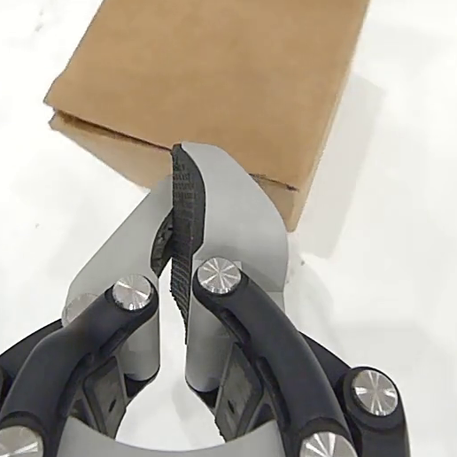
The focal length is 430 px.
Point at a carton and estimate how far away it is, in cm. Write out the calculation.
Pixel: (225, 39)
Opposite edges: (97, 11), (345, 86)
Apparent size = √((345 − 97)² + (86 − 11)²) = 259 px
Real size ≈ 8.0 cm
Depth = focal length × real size / apparent size = 430 × 8.0 / 259 = 13.3 cm
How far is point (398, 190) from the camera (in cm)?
17.5
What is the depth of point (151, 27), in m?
0.129
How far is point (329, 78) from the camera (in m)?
0.114
